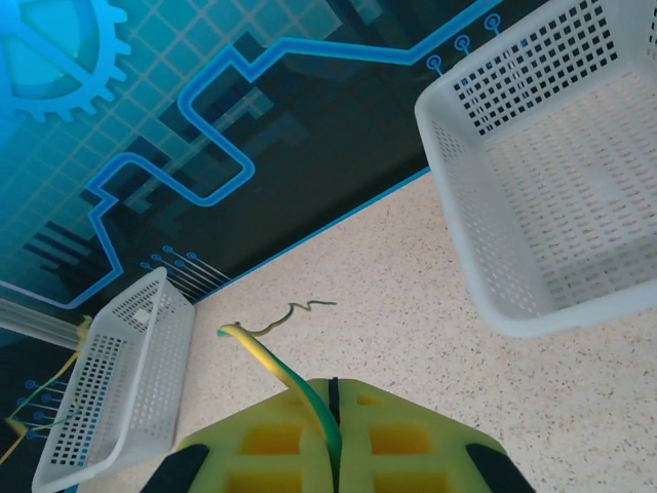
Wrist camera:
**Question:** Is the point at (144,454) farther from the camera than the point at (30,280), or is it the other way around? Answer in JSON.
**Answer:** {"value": "point at (30,280)"}

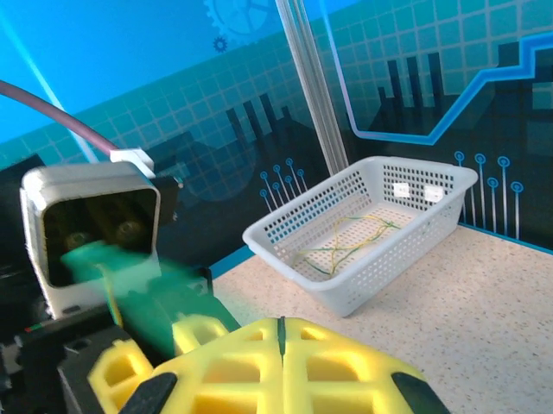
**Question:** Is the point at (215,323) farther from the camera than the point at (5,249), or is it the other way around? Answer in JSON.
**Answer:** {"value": "point at (5,249)"}

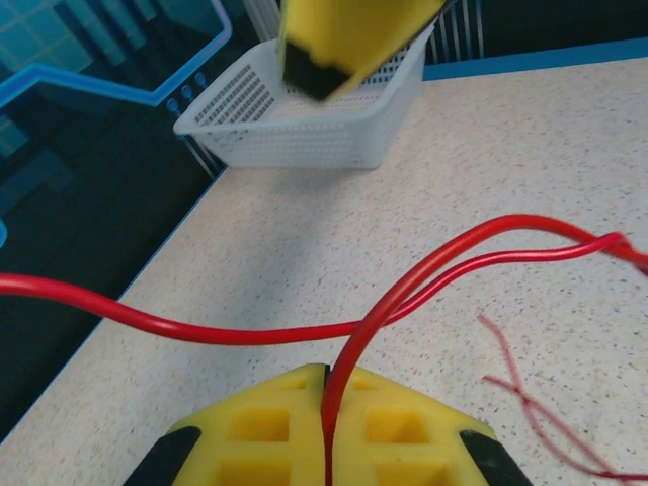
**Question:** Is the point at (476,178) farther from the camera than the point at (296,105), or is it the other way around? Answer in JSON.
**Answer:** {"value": "point at (296,105)"}

